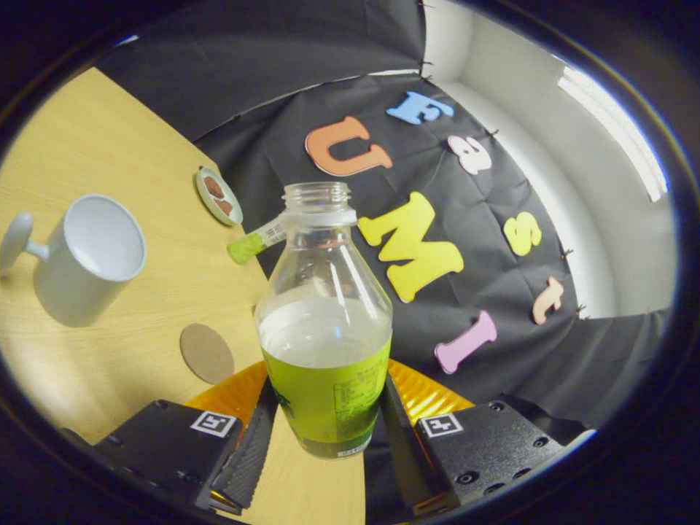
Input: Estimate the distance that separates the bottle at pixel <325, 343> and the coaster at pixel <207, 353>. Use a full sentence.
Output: Between the bottle at pixel <325, 343> and the coaster at pixel <207, 353>, the distance is 28.8 cm.
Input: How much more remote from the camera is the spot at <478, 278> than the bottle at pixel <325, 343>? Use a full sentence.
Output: The depth offset of the spot at <478, 278> relative to the bottle at pixel <325, 343> is 71.8 cm.
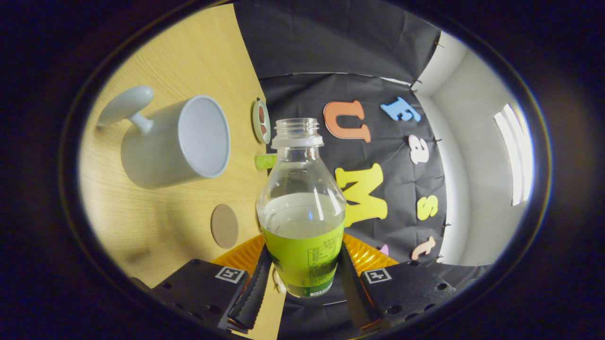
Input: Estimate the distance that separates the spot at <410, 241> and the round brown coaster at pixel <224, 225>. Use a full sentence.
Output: Between the spot at <410, 241> and the round brown coaster at pixel <224, 225>, the distance is 108.8 cm.
